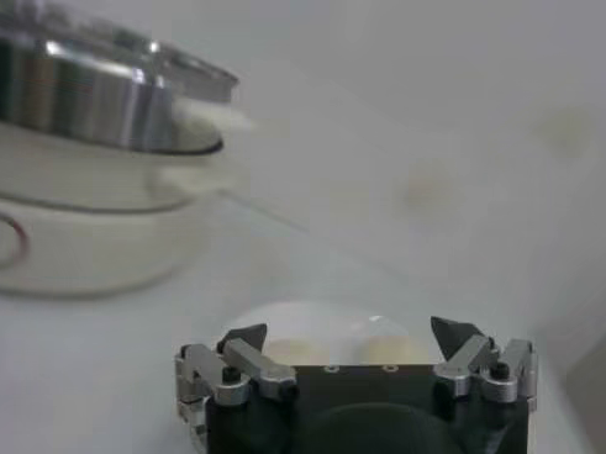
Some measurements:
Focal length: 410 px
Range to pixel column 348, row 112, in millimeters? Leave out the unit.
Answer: 642
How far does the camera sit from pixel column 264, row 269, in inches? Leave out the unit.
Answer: 21.1
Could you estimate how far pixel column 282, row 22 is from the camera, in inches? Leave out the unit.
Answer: 25.8
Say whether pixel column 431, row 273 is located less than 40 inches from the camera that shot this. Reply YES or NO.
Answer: YES
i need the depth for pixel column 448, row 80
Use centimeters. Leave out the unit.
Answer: 58.1
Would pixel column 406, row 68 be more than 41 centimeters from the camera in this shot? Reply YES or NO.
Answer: YES
